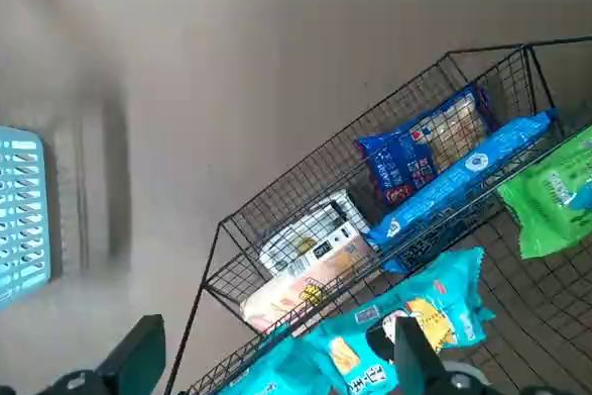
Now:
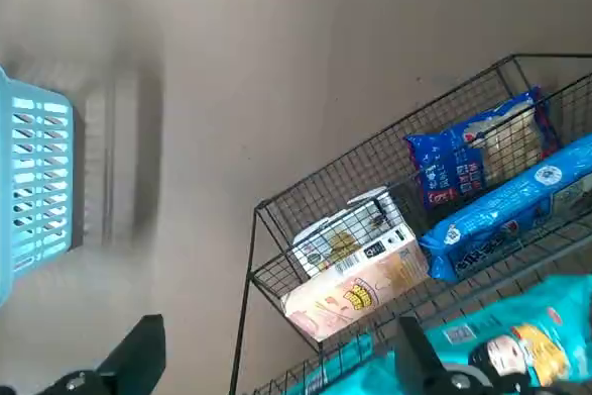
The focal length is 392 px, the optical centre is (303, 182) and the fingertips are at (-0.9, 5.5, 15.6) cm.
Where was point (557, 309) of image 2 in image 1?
[442, 281]
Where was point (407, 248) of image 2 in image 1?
[353, 244]
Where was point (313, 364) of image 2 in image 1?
[242, 355]
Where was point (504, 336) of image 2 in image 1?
[398, 311]
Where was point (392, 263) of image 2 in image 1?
[341, 260]
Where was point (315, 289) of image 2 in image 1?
[270, 292]
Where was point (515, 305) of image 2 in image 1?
[414, 282]
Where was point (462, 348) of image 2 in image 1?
[365, 326]
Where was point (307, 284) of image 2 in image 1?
[262, 288]
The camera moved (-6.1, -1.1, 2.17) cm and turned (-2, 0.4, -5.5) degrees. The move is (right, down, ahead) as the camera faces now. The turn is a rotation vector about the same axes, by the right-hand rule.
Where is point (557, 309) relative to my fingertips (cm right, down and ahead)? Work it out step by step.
In image 1: (442, 281)
Lens distortion: small
With the camera's turn undone = (442, 281) rotated by (2, -0.4, 5.5) degrees = (428, 279)
Disparity in x = 428 - 557 = -129 px
Pixels from centre = 428 - 303 = 125 px
Depth = (focal length × move right - pixels from centre × move ahead) / disparity = (392 × (-6.1) - 125 × 2.17) / (-129) = (-2391.2 - 271.25) / (-129) = -2662.45 / (-129) = 20.6 cm
Right of the camera ≈ 13.5 cm
Down from the camera ≈ 6.8 cm
From the fingertips = (right, down, depth) - fingertips = (13.5, 6.8, 20.6) - (-0.9, 5.5, 15.6) = (14.4, 1.3, 5.0) cm
Is that point where the fingertips would close? no
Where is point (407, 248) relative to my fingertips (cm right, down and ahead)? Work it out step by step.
In image 1: (353, 244)
Lens distortion: small
With the camera's turn undone = (353, 244) rotated by (2, -0.4, 5.5) degrees = (344, 234)
Disparity in x = 344 - 407 = -63 px
Pixels from centre = 344 - 303 = 41 px
Depth = (focal length × move right - pixels from centre × move ahead) / disparity = (392 × (-6.1) - 41 × 2.17) / (-63) = (-2391.2 - 88.97) / (-63) = -2480.17 / (-63) = 39.4 cm
Right of the camera = (x - centre x) × depth / focal length = (407 - 303) × 39.4 / 392 = 10.5 cm
Down from the camera = (y - centre y) × depth / focal length = (248 - 182) × 39.4 / 392 = 6.6 cm
From the fingertips = (right, down, depth) - fingertips = (10.5, 6.6, 39.4) - (-0.9, 5.5, 15.6) = (11.4, 1.1, 23.8) cm
Is that point where the fingertips would close? no
